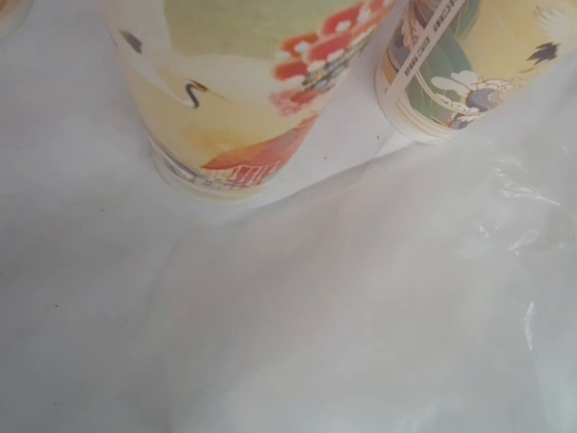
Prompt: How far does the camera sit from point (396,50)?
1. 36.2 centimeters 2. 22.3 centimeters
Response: 2

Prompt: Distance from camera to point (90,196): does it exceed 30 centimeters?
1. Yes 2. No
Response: 2

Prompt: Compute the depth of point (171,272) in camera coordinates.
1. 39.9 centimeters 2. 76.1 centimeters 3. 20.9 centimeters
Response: 3

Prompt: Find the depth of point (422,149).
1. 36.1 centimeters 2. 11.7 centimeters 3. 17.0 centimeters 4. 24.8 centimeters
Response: 4

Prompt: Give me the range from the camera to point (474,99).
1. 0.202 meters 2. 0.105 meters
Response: 1

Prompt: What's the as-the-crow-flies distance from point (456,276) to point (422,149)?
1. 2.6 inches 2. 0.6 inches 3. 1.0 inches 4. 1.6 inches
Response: 1

